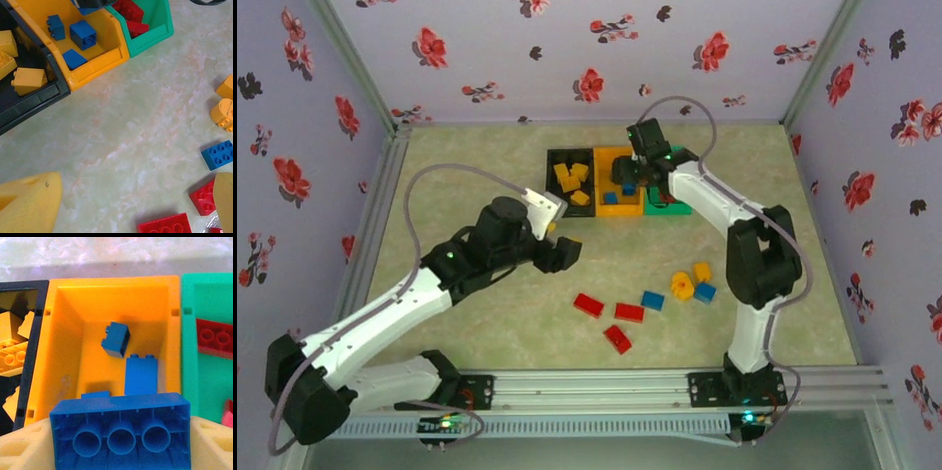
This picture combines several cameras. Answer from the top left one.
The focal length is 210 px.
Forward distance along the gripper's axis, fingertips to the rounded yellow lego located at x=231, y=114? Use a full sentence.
In the pointing direction, the distance still to close between the jaws and the rounded yellow lego located at x=231, y=114 is 23.5 centimetres.
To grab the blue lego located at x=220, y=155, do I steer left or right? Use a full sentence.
The blue lego located at x=220, y=155 is positioned to the gripper's right.
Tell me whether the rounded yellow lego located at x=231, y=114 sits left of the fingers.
no
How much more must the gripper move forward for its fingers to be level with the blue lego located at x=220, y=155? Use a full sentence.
Along where the gripper points, the separation between its tips and the blue lego located at x=220, y=155 is 18.2 centimetres.
